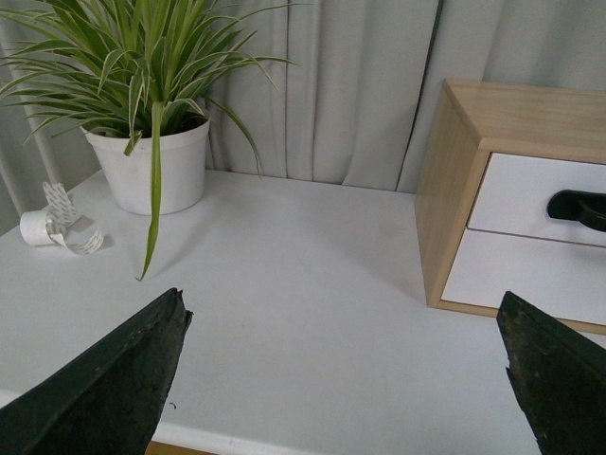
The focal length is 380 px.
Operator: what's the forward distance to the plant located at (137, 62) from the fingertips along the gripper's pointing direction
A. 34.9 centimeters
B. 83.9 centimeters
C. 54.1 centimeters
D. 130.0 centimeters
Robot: A
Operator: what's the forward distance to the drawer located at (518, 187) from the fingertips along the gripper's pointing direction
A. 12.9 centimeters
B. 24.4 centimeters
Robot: B
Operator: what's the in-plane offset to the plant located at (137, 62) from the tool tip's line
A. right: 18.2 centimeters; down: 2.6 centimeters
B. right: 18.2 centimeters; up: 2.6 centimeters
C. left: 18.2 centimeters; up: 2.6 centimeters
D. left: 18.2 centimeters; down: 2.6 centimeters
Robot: C
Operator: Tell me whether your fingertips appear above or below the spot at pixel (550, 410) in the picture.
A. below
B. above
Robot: B
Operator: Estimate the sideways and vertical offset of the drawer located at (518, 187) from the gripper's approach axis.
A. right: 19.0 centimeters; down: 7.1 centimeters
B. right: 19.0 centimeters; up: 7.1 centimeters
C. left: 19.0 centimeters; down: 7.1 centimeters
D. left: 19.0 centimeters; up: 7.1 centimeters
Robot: A
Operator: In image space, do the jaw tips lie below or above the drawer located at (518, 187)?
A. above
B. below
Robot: B
